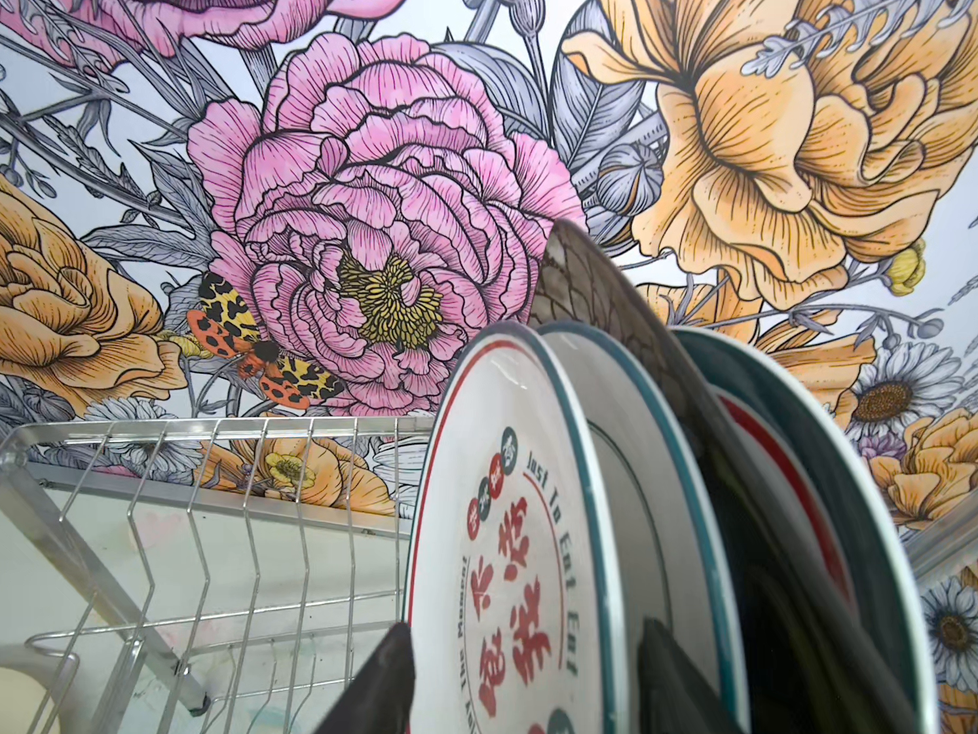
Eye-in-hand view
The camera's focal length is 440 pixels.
Camera-to-lettered plate at 506,556 range?
1: 138.2cm
2: 65.3cm
3: 30.9cm
4: 14.6cm
Answer: 4
Follow the gripper's pointing line: does it get within 5cm of the lettered plate at 506,556?
1: No
2: Yes
Answer: 2
